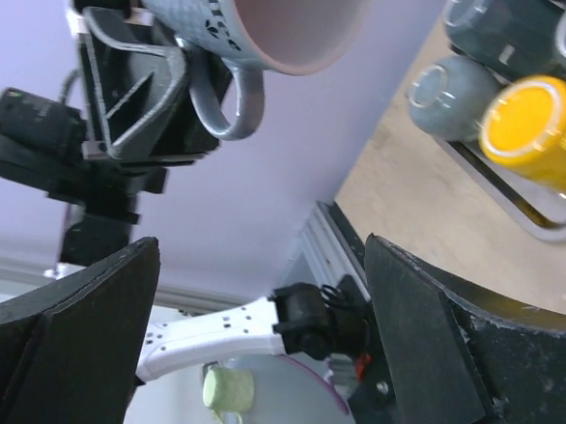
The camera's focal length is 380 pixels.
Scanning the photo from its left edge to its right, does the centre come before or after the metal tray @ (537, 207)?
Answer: Before.
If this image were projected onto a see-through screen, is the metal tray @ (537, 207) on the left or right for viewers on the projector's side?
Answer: Right.
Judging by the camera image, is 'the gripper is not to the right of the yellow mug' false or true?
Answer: True.
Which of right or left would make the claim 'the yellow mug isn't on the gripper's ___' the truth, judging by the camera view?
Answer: Left.
